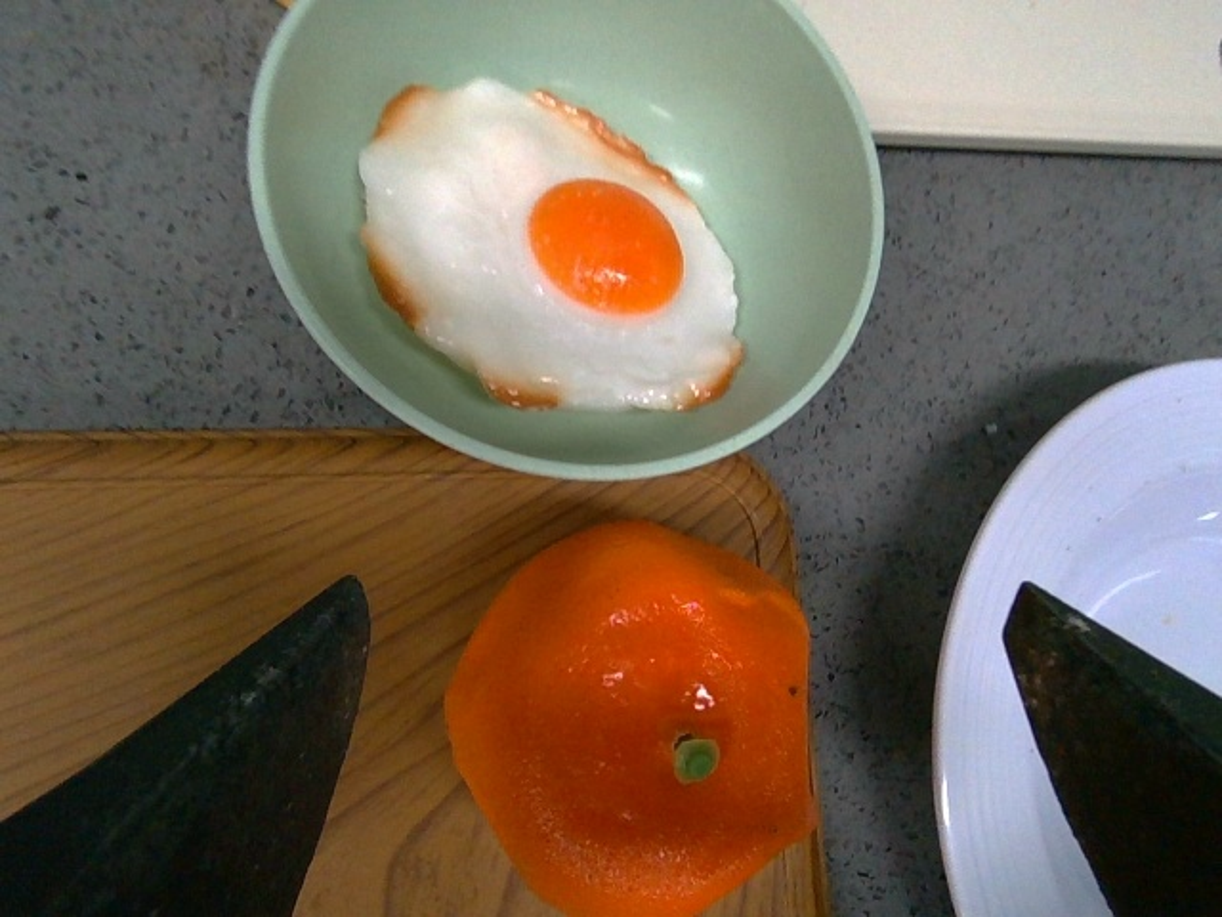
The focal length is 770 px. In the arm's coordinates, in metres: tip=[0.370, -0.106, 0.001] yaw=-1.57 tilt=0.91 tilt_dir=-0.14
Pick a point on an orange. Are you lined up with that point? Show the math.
Orange: at (642, 719)
Where the gripper would land if it went straight down: (633, 641)
Offset right in the image ≈ 0.002 m
Offset up in the image ≈ -0.012 m
Image right, in the arm's axes = (cos(yaw), sin(yaw)) = (cos(-1.57), sin(-1.57)) = (0.001, -1.000)
Image up, in the arm's axes = (-sin(yaw), cos(yaw)) = (1.000, 0.001)
Move = offset right · image right + offset up · image up = 0.002 · (0.001, -1.000) + (-0.012) · (1.000, 0.001) = (-0.012, -0.002) m
Target = tip + move = (0.370, -0.106) + (-0.012, -0.002) = (0.358, -0.108) m
Distance to move = √((-0.012)² + (-0.002)²) = 0.012 m
Lined up (within 0.02 m)? 0.012 < 0.02, so yes
